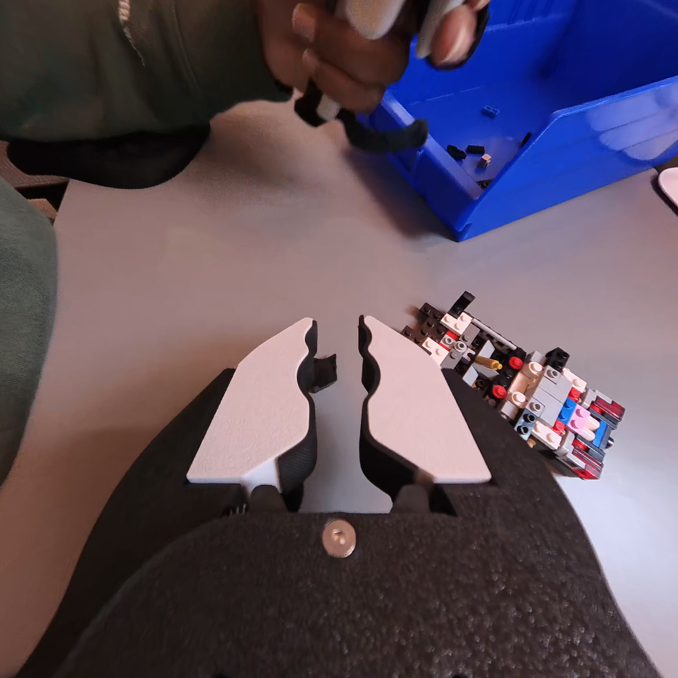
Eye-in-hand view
Weighing the spot at pixel <387, 196> against the spot at pixel <568, 344> for camera distance, the nearer is the spot at pixel <568, 344>.
In this image, the depth of the spot at pixel <10, 547> is roughly 6 inches.
Of the spot at pixel <270, 63> and the spot at pixel <39, 185>, the one nearer the lens is the spot at pixel <270, 63>.
Taking depth into account, the spot at pixel <270, 63> and the spot at pixel <554, 233> are 10 inches apart.
